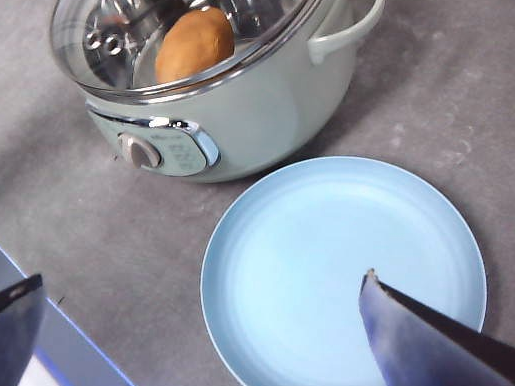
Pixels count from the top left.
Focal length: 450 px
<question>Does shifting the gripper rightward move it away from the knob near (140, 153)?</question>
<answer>yes</answer>
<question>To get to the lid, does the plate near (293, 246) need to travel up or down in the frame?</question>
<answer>up</answer>
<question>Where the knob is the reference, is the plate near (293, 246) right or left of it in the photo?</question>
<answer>right</answer>
